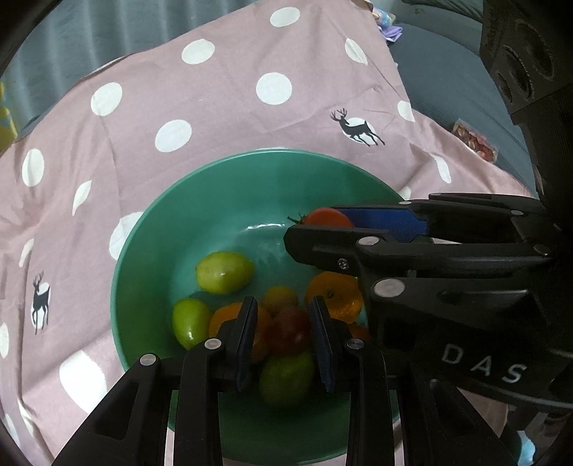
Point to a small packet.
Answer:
(476,140)

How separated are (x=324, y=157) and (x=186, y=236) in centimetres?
13.0

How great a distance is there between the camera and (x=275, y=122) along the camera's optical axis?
345 mm

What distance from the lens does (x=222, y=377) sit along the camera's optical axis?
64mm

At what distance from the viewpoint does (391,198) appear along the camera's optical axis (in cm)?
14.6

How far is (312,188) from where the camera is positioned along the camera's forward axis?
185 millimetres

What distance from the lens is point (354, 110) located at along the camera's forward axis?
0.351m

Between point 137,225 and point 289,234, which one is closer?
point 289,234

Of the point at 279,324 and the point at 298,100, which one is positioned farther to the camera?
the point at 298,100

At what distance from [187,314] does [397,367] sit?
0.444 ft

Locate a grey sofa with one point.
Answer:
(448, 72)

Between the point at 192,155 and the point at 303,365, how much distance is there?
31.1 centimetres

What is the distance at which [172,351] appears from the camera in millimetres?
129

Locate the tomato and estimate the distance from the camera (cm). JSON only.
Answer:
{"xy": [324, 217], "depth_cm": 10.9}

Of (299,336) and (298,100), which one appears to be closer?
(299,336)

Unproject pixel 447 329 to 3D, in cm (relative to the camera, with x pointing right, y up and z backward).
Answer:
(2.9, -1.5, -3.0)

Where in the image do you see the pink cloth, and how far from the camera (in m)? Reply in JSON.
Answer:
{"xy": [215, 100], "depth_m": 0.323}

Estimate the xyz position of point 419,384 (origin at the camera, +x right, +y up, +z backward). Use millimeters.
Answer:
(43, -44, -50)

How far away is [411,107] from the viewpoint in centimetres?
38.9

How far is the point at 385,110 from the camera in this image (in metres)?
0.349

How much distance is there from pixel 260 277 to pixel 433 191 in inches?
11.21

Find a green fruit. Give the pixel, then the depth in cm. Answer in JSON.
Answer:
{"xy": [287, 378], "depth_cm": 11.8}

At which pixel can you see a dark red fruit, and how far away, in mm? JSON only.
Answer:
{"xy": [287, 332], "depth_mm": 125}
